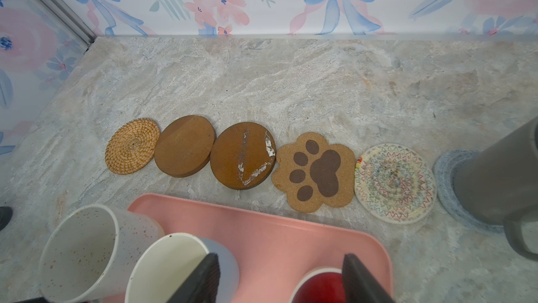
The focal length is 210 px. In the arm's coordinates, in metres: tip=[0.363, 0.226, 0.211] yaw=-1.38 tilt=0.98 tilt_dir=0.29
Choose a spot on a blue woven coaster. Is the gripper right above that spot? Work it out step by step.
Blue woven coaster: at (448, 173)
Going straight down, the gripper lands at: (306, 269)
Offset right in the image ~ 0.201 m
Offset up in the image ~ 0.110 m
Image right, in the arm's axes = (cos(yaw), sin(yaw)) = (cos(-1.38), sin(-1.38)) = (0.190, -0.982)
Image up, in the arm's axes = (-sin(yaw), cos(yaw)) = (0.982, 0.190)
Move = offset right * image right + offset up * image up = 0.201 * (0.190, -0.982) + 0.110 * (0.982, 0.190) = (0.146, -0.176) m
Goal = tip + move = (0.363, 0.226) + (0.146, -0.176) = (0.509, 0.050) m
Distance to move = sqrt(0.146**2 + (-0.176)**2) = 0.229 m
Lined up (within 0.02 m)? 0.229 >= 0.02, so no
